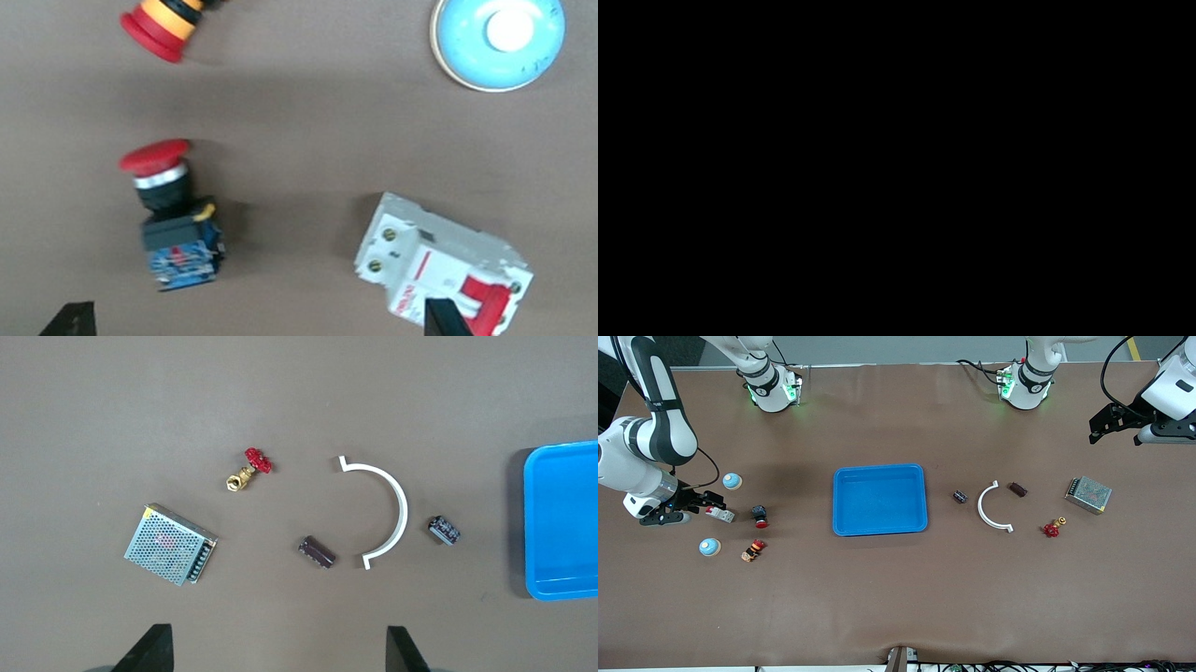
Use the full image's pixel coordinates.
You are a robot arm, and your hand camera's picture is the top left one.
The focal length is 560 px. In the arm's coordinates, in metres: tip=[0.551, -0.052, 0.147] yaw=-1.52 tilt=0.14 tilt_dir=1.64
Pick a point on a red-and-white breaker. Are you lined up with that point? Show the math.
Red-and-white breaker: at (443, 271)
Spot straight below the gripper: (312, 179)
Gap right in the picture ~ 0.065 m
Gap up in the picture ~ -0.023 m
Picture right, in the arm's axes = (cos(yaw), sin(yaw)) = (cos(-1.52), sin(-1.52)) = (0.051, -0.999)
Picture up, in the arm's axes = (-sin(yaw), cos(yaw)) = (0.999, 0.051)
Move = gap right * picture right + gap up * picture up = 0.065 * (0.051, -0.999) + (-0.023) * (0.999, 0.051) = (-0.020, -0.066) m
Target = tip + move = (0.551, -0.052) + (-0.020, -0.066) = (0.531, -0.118) m
Length of the move = sqrt((-0.020)**2 + (-0.066)**2) = 0.069 m
Lined up (within 0.02 m)? 0.069 >= 0.02, so no
